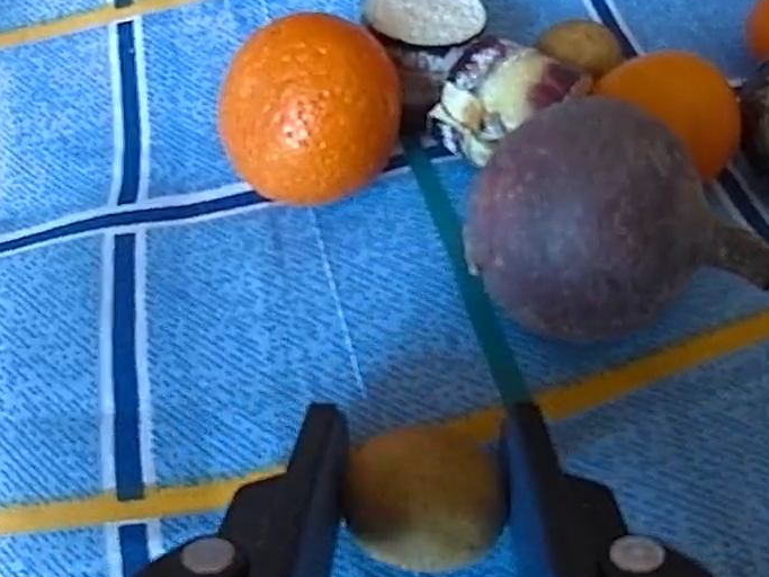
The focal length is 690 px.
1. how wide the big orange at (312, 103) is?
about 1.7 inches
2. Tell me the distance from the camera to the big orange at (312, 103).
about 5.7 inches
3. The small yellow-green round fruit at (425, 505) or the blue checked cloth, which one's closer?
the small yellow-green round fruit
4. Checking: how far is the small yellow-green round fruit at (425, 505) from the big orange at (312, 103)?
about 3.4 inches
